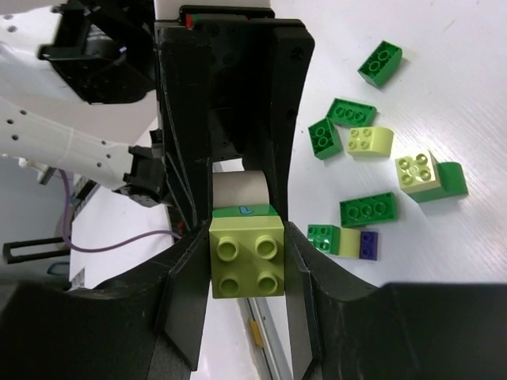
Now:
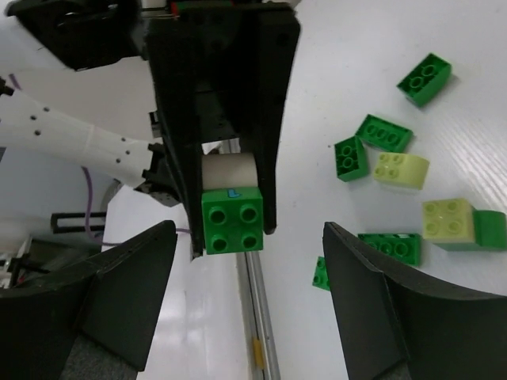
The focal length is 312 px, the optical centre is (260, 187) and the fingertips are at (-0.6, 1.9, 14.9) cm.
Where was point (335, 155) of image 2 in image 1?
[310, 137]
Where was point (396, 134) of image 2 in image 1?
[362, 112]
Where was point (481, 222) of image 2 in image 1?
[443, 172]
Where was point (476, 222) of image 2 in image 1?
[440, 172]
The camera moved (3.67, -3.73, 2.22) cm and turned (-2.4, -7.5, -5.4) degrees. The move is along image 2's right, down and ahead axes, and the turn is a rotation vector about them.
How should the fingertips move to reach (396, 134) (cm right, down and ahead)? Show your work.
Match in image 1: (362, 112)
Lens distortion: small
Corrected for the turn = (362, 112) rotated by (2.4, 7.5, 5.4) degrees = (419, 106)
Shift in y = 106 - 134 = -28 px
Pixels from centre = 106 - 187 = -81 px
Depth = (focal length * move down - pixels from centre * move ahead) / shift = (312 * (-3.73) - (-81) * 2.22) / (-28) = (-1163.76 - (-179.82)) / (-28) = -983.94 / (-28) = 35.1 cm
Right of the camera ≈ 15.4 cm
Down from the camera ≈ -6.1 cm
Offset = (right, down, depth) - fingertips = (15.4, -6.1, 35.1) - (-0.6, 1.9, 14.9) = (16.0, -8.0, 20.2) cm
Between the fingers? no
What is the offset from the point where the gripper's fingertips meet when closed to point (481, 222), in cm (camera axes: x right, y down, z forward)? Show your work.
Match in image 1: (443, 172)
Lens distortion: small
Corrected for the turn = (443, 172) rotated by (2.4, 7.5, 5.4) degrees = (505, 178)
Shift in y = 178 - 222 = -44 px
Pixels from centre = 178 - 187 = -9 px
Depth = (focal length * move down - pixels from centre * move ahead) / shift = (312 * (-3.73) - (-9) * 2.22) / (-44) = (-1163.76 - (-19.98)) / (-44) = -1143.78 / (-44) = 26.0 cm
Right of the camera ≈ 18.7 cm
Down from the camera ≈ 3.0 cm
Offset = (right, down, depth) - fingertips = (18.7, 3.0, 26.0) - (-0.6, 1.9, 14.9) = (19.3, 1.1, 11.1) cm
Between the fingers? no
